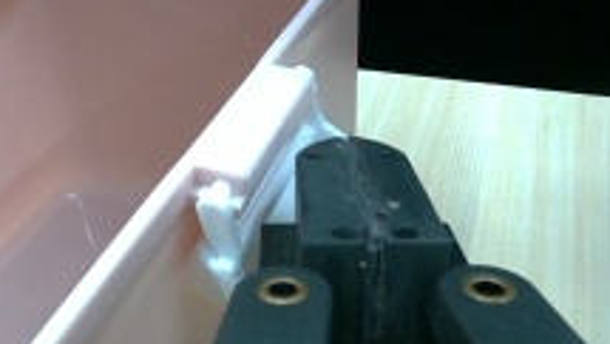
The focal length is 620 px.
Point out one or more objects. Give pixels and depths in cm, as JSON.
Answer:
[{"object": "white latch", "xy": [256, 166], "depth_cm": 7.9}]

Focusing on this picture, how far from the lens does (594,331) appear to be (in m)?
0.214

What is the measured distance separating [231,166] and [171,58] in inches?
6.63

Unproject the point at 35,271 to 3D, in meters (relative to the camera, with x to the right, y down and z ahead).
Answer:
(-0.108, 0.040, 0.244)

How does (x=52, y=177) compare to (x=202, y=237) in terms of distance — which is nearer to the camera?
(x=202, y=237)

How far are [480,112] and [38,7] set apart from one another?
0.218 metres

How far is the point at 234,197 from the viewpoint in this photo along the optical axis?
0.076 meters

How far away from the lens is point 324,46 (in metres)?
0.137

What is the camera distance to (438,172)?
285 mm

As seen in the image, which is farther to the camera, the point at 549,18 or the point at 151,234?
the point at 549,18

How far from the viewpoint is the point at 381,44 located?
858mm

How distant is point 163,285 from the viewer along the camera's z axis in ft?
0.247

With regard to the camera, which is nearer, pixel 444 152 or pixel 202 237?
pixel 202 237

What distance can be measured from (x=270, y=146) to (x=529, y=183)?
0.221m

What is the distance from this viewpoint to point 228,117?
84 millimetres

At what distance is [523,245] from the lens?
0.247m

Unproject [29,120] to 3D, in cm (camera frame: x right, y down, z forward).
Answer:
(-11.7, -2.2, 25.7)

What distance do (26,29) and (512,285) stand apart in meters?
0.231
